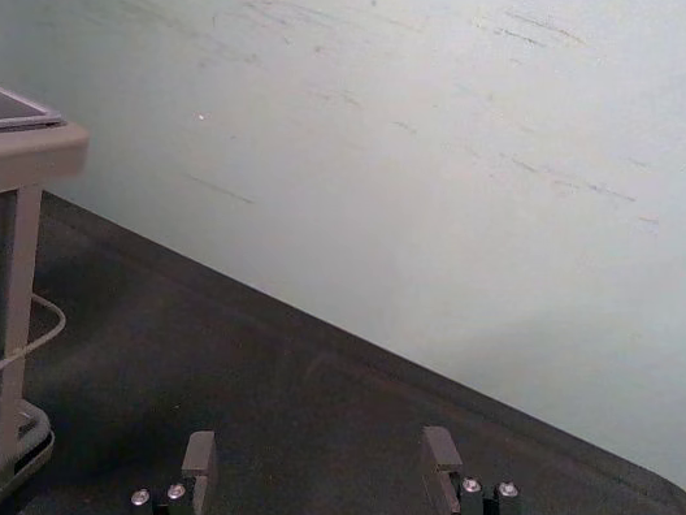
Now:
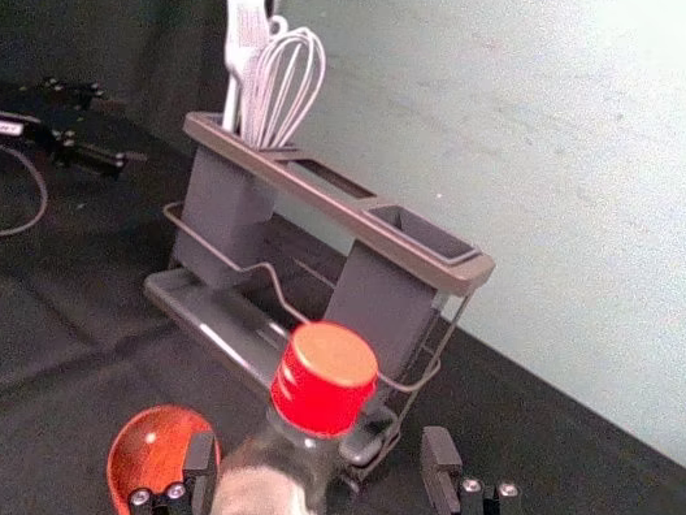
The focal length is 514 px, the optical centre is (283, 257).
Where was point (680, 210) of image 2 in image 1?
[441, 104]
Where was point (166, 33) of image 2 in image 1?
out of view
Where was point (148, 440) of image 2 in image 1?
out of view
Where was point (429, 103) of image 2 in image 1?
[170, 2]
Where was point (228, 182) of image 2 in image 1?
out of view
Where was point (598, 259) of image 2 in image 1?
[372, 169]
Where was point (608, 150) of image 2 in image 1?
[366, 43]
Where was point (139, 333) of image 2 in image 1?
out of view
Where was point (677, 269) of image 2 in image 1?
[445, 169]
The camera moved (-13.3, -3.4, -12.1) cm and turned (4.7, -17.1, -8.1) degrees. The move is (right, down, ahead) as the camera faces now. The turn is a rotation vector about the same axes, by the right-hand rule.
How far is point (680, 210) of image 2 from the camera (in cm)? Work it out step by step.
Match in image 1: (441, 104)
Lens distortion: small
With the camera's turn undone = (441, 104) rotated by (-4.7, 17.1, 8.1) degrees = (647, 167)
Parallax in y = 167 − 210 = -43 px
Pixels from centre = 167 − 257 = -90 px
Depth = (focal length × move down − pixels from centre × move ahead) ÷ parallax = (514 × (-3.4) − (-90) × (-12.1)) ÷ (-43) = (-1747.6 − 1089) ÷ (-43) = -2836.6 ÷ (-43) = 66.0 cm
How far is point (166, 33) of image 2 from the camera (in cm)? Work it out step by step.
Match in image 1: out of view, so can't triangulate
Depth by eye ≈ 90.5 cm
